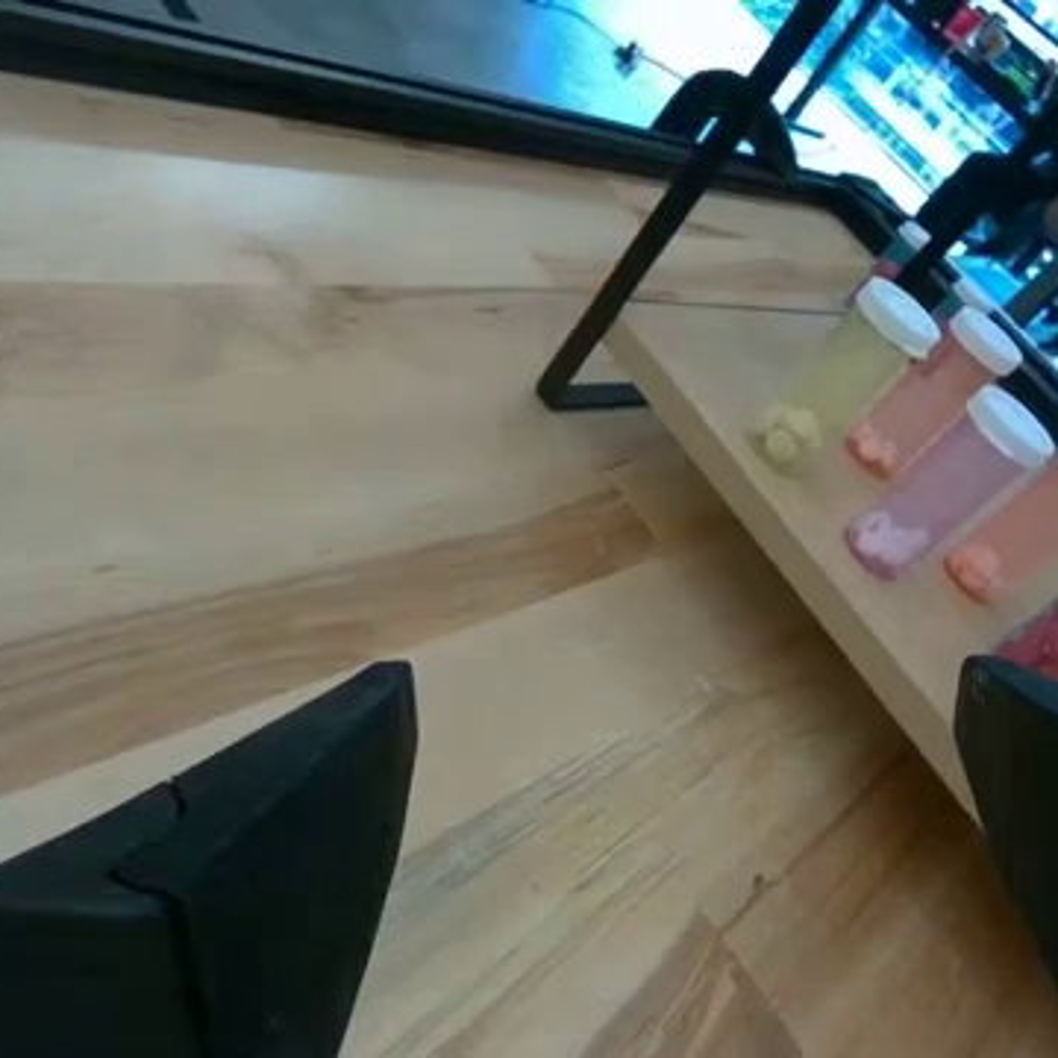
physical length of the pink bottle at <974, 465> ... 0.07m
the pink bottle at <974, 465> camera range ... 0.27m
width of the pink bottle at <974, 465> in scene ... 0.02m
